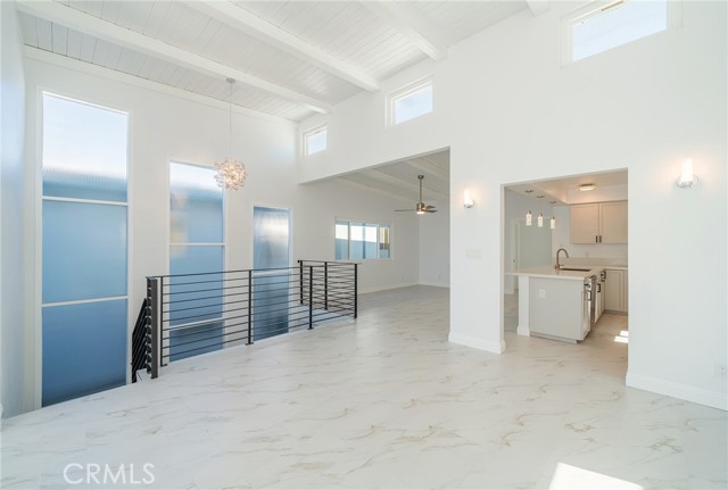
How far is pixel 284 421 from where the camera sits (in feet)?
8.06

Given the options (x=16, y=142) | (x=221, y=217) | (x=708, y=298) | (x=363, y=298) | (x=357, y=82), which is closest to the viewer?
(x=708, y=298)

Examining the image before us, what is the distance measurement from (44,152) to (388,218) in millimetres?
7819

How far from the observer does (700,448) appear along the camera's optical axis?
6.91 feet

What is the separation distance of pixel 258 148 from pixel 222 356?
4.50m

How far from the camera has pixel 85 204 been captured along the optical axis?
460cm

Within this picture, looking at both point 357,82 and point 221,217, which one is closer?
point 357,82

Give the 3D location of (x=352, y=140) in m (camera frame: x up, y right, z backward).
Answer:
(1.98, -0.23, -5.85)

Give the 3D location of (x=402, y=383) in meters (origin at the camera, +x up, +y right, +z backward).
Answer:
(-1.40, 0.38, -3.12)

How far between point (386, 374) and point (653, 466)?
2.11 metres

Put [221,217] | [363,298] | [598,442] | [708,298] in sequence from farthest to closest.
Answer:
1. [363,298]
2. [221,217]
3. [708,298]
4. [598,442]

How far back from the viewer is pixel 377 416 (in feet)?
8.27

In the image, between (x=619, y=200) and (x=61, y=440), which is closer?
(x=61, y=440)

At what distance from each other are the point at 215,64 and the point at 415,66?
303cm

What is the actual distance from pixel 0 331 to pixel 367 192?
310 inches

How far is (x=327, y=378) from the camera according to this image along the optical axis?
3.27 meters

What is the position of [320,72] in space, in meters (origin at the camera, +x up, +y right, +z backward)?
(2.82, -0.71, -5.05)

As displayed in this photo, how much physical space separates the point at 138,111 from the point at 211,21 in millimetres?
2328

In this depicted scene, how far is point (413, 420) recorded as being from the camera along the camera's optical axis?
2.46 meters

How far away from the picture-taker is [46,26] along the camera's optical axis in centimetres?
386

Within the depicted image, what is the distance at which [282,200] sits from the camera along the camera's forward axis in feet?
23.4

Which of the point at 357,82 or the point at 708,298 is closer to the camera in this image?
the point at 708,298

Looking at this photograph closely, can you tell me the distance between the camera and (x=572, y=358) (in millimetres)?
3750
